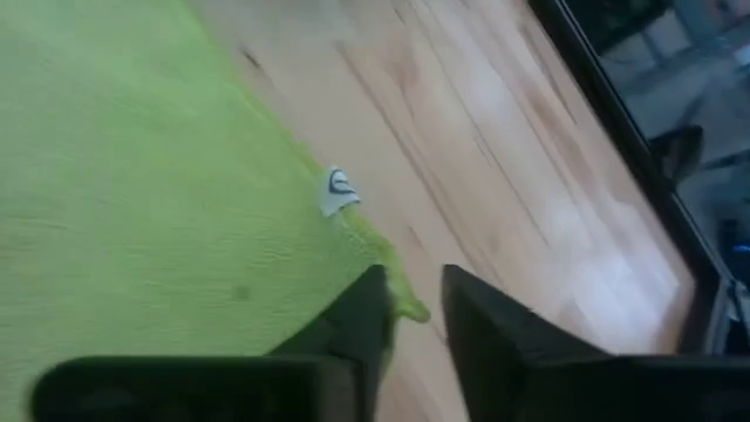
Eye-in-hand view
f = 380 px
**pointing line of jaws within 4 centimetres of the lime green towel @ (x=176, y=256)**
no

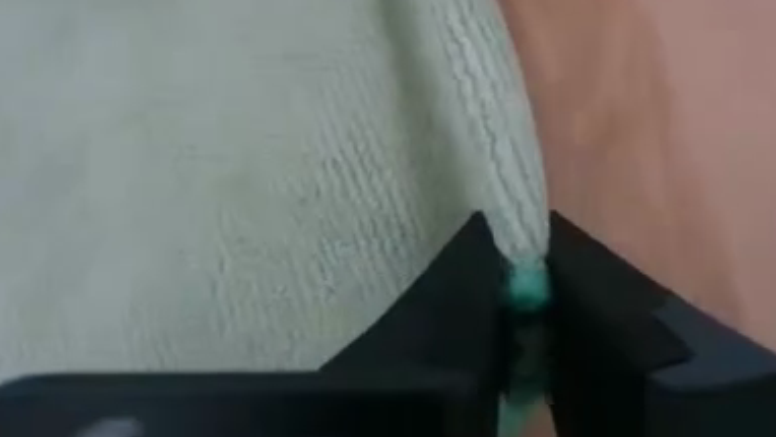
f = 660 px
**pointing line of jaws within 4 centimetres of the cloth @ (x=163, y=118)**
no

